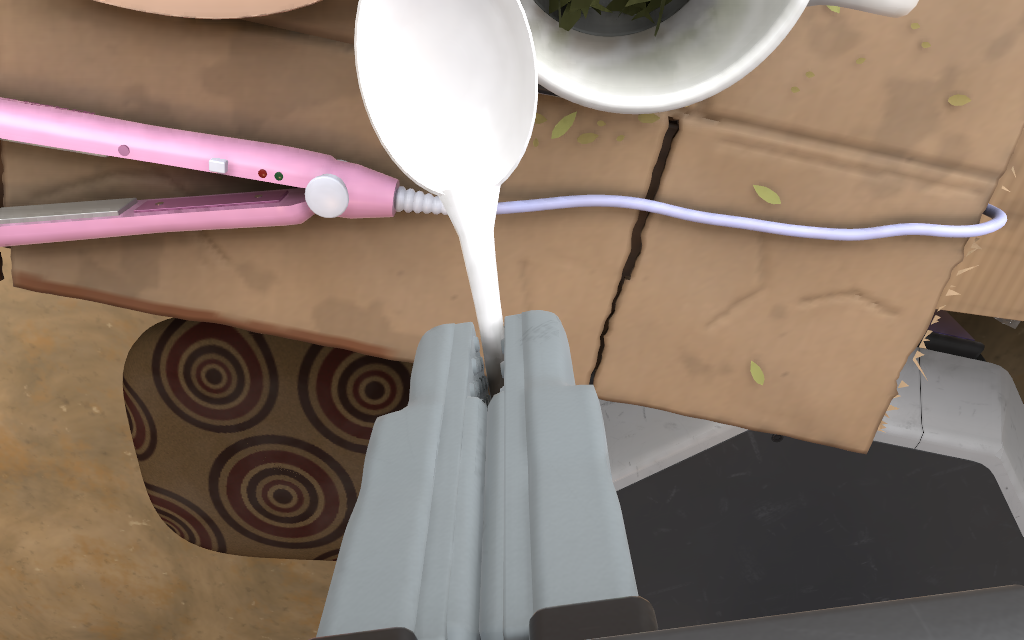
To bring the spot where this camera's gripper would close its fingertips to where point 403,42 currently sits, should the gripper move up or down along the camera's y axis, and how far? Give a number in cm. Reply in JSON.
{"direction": "up", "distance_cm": 6.3}

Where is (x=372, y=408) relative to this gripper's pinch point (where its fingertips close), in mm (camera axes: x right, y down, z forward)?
(-101, 54, 430)

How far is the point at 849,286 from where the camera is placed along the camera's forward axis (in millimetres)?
324

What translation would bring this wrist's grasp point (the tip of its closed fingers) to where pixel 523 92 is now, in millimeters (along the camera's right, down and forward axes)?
(4, -53, -9)

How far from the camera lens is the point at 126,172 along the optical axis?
31.6 centimetres

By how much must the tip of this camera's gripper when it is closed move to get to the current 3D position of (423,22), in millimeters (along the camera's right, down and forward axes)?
(-14, -67, -8)

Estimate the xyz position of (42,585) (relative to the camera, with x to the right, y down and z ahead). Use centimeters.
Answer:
(-60.6, 34.3, 101.7)

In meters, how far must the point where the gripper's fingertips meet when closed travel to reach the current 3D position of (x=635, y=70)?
0.103

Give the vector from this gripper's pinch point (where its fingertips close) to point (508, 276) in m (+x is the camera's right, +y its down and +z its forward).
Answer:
(0.001, -0.030, 0.175)

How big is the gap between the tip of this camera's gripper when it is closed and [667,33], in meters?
0.141

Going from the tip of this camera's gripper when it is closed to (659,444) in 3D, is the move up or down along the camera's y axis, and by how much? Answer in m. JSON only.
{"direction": "down", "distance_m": 0.080}

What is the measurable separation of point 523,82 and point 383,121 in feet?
0.088

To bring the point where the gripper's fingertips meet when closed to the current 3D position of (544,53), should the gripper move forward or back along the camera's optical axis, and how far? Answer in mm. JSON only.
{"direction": "forward", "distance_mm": 42}

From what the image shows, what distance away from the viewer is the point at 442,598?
8.5cm

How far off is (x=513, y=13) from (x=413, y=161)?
32 mm

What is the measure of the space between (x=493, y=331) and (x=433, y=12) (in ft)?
0.196

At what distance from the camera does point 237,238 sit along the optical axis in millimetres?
327

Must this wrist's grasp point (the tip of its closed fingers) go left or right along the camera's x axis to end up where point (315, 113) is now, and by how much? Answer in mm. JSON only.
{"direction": "left", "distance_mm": 73}

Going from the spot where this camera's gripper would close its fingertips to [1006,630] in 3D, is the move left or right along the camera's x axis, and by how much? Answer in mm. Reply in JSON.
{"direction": "right", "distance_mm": 39}

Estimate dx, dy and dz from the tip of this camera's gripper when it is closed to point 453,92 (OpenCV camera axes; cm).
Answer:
(-0.9, -5.5, -0.4)
